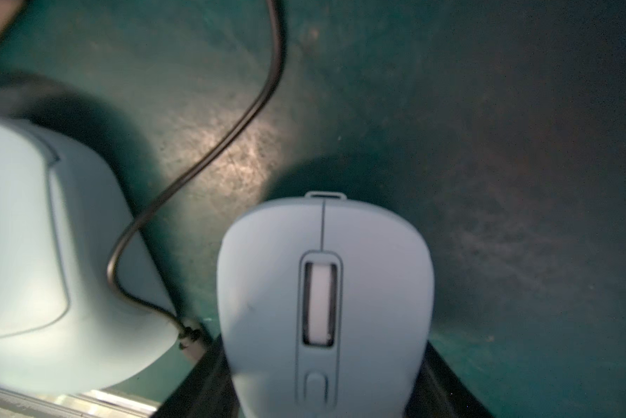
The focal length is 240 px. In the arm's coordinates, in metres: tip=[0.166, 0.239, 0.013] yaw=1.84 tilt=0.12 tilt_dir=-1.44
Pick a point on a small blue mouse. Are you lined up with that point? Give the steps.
Small blue mouse: pixel (324, 287)
Where the gripper would land: (328, 316)
Error right in the image ~ 0.000 m
Error up in the image ~ 0.040 m
Image right, in the arm's axes = (cos(yaw), sin(yaw)) = (cos(1.84), sin(1.84)) = (-0.266, 0.964)
Image up, in the arm's axes = (-sin(yaw), cos(yaw)) = (-0.964, -0.266)
Move = error right * image right + error up * image up = 0.000 * (-0.266, 0.964) + 0.040 * (-0.964, -0.266) = (-0.039, -0.011) m
Goal = tip + move = (0.166, 0.239) + (-0.039, -0.011) = (0.127, 0.228) m
Length of the move = sqrt((-0.039)**2 + (-0.011)**2) = 0.041 m
Lined up (within 0.02 m)? 0.041 >= 0.02, so no
